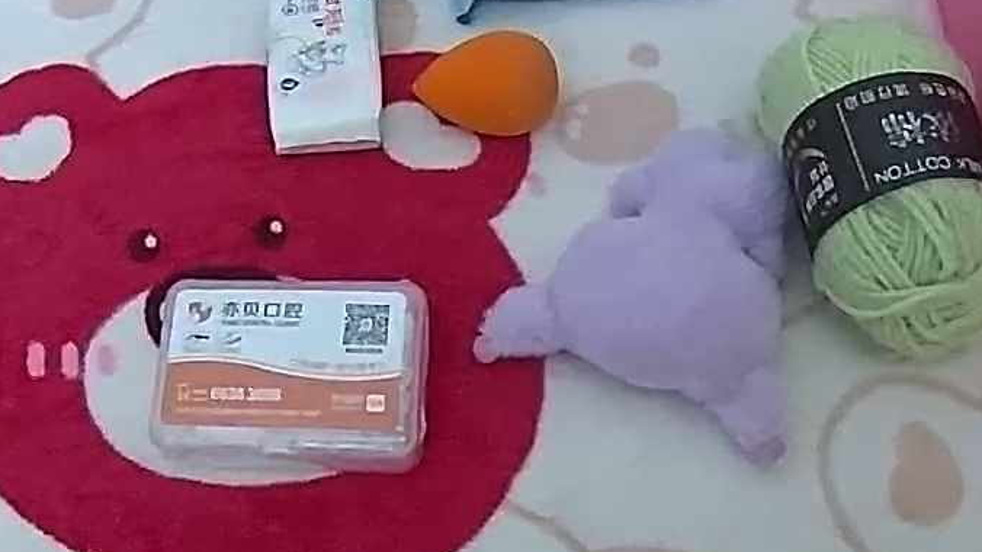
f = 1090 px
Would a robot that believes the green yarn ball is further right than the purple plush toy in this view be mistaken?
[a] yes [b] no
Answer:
[b] no
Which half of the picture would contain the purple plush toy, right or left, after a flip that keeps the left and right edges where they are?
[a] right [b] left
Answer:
[a] right
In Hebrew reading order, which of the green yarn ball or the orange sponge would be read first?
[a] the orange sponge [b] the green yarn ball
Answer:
[b] the green yarn ball
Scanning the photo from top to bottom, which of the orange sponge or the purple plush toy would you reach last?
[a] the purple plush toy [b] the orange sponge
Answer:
[a] the purple plush toy
